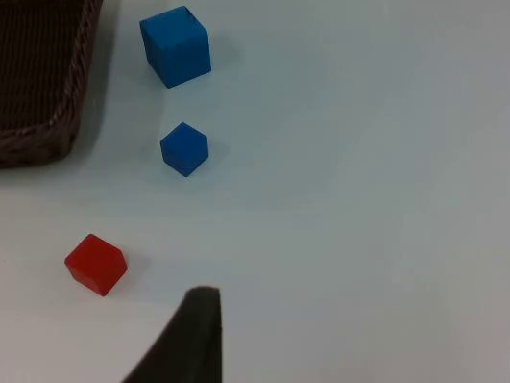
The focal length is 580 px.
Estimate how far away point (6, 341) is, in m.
0.409
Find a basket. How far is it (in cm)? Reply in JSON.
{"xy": [15, 46], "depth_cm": 60.6}
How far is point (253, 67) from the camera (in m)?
0.586
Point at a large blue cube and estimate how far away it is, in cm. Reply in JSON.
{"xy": [175, 46], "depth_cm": 53.5}
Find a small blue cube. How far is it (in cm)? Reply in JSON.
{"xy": [185, 149], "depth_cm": 48.2}
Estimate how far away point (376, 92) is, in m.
0.556
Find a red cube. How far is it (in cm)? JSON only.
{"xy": [95, 263], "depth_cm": 41.4}
